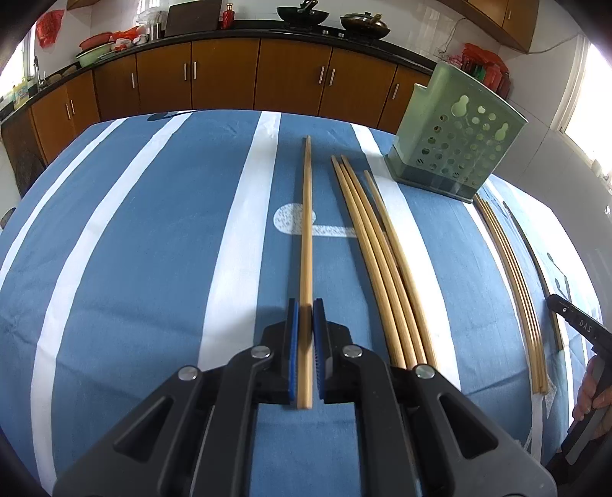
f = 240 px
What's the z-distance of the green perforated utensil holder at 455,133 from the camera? Approx. 18.3 cm.
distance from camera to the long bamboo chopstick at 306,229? Approx. 16.7 cm.
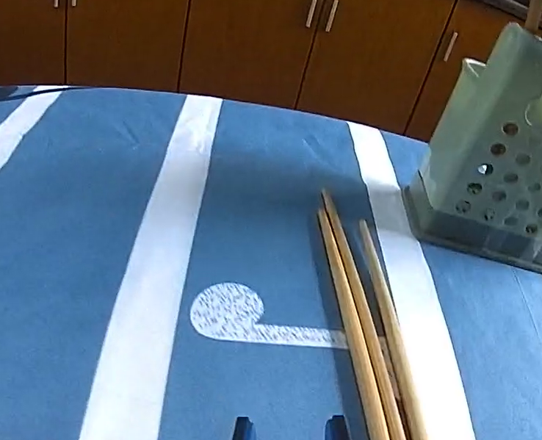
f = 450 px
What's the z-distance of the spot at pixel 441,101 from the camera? Approx. 142.9 cm.
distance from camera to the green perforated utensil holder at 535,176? Approx. 23.4 cm.
